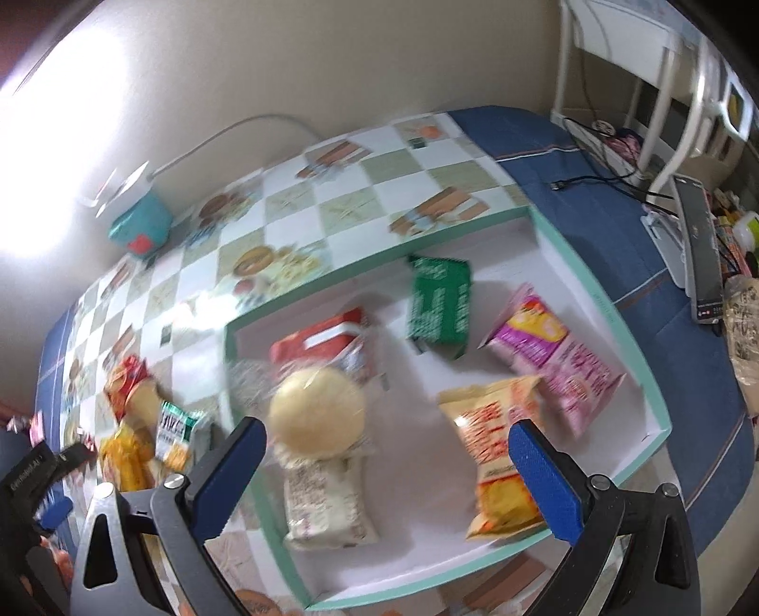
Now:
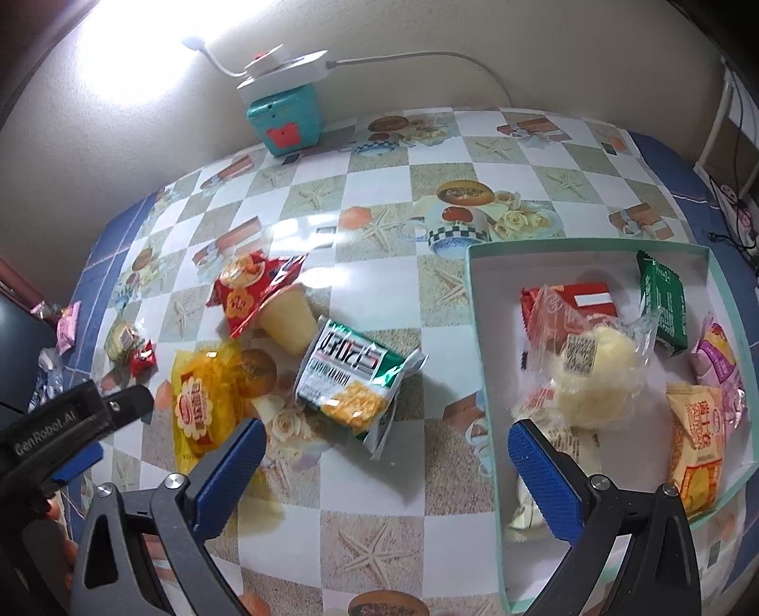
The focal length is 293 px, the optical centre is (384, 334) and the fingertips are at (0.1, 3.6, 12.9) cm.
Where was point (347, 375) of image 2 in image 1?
[173, 438]
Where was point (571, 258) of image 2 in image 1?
[326, 296]
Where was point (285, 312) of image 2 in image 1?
[140, 402]
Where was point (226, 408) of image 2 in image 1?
[129, 471]
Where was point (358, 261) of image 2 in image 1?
[185, 349]
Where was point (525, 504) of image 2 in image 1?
[289, 520]
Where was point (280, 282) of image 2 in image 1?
[134, 382]
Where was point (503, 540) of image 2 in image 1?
[286, 549]
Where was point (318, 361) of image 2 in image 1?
[160, 431]
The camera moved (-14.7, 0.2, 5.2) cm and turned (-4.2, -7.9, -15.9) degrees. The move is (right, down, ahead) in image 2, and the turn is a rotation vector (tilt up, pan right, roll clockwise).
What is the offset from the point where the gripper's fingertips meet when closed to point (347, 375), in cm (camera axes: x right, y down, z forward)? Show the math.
Match in image 1: (173, 438)
Lens distortion: too large to triangulate
Depth by eye ≈ 16.6 cm
Right of the camera = (x - centre x) · depth / focal length = (347 - 384) · 16.6 / 293 = -2.1 cm
Down from the camera = (y - centre y) · depth / focal length = (375 - 334) · 16.6 / 293 = 2.3 cm
Offset = (right, down, depth) - fingertips = (-2.1, 2.3, 16.6) - (0.1, 3.6, 12.9) = (-2.2, -1.3, 3.7) cm
Between the fingers? no
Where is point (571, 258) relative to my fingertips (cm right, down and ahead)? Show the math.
Match in image 1: (326, 296)
Lens distortion: too large to triangulate
Depth by eye ≈ 18.6 cm
Right of the camera ≈ 14.3 cm
Down from the camera ≈ -5.8 cm
Offset = (right, down, depth) - fingertips = (14.3, -5.8, 18.6) - (0.1, 3.6, 12.9) = (14.2, -9.4, 5.7) cm
Between the fingers? no
